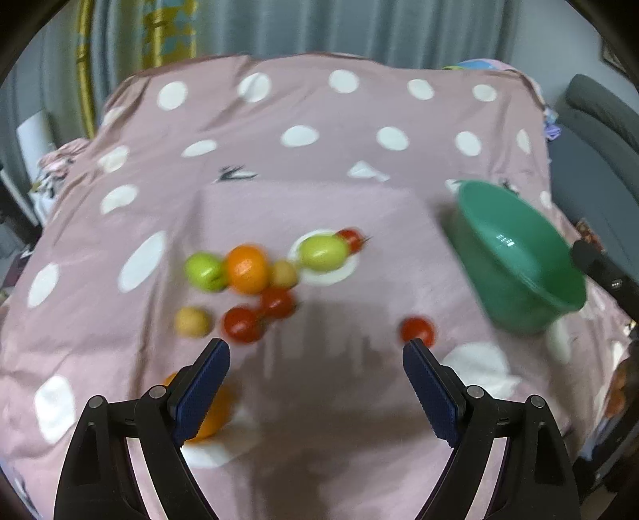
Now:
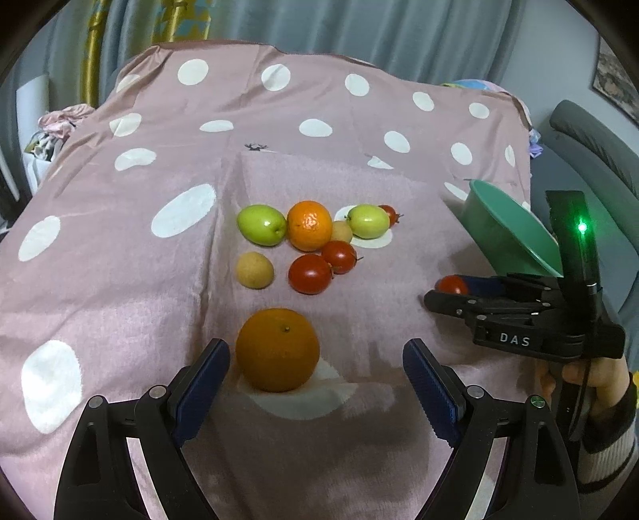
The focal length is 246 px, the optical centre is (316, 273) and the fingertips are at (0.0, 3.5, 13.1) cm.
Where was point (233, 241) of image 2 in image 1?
[178, 292]
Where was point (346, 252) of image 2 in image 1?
[283, 298]
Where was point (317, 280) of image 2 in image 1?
[246, 331]
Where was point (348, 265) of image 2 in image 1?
[285, 312]
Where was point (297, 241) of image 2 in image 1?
[237, 287]
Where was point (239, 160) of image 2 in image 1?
[195, 199]
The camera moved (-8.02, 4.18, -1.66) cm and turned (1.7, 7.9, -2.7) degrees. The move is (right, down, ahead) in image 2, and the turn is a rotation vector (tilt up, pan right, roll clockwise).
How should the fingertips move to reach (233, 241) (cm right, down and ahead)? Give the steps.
Match in image 1: (178, 292)
Lens distortion: too large to triangulate
Estimated depth ≈ 19.3 cm
Right of the camera ≈ -6.9 cm
Down from the camera ≈ -2.6 cm
From the fingertips = (right, down, depth) − fingertips = (-6.9, -2.6, 19.3) − (0.0, 3.5, 13.1) = (-6.9, -6.1, 6.2) cm
Between the fingers? no
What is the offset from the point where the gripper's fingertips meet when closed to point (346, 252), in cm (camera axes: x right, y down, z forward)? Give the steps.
Match in image 1: (283, 298)
Lens distortion: small
With the camera's turn undone = (283, 298) rotated by (-1.7, -7.9, 2.7) degrees = (246, 304)
Parallax in x = 246 − 346 = -100 px
Pixels from centre = 246 − 316 = -70 px
Depth = (focal length × move right − pixels from centre × move ahead) ÷ parallax = (246 × (-8.02) − (-70) × (-1.66)) ÷ (-100) = (-1972.92 − 116.2) ÷ (-100) = -2089.12 ÷ (-100) = 20.9 cm
Right of the camera = (x − centre x) × depth ÷ focal length = (346 − 316) × 20.9 ÷ 246 = 2.5 cm
Down from the camera = (y − centre y) × depth ÷ focal length = (252 − 273) × 20.9 ÷ 246 = -1.8 cm
From the fingertips = (right, down, depth) − fingertips = (2.5, -1.8, 20.9) − (0.0, 3.5, 13.1) = (2.5, -5.3, 7.8) cm
Between the fingers? no
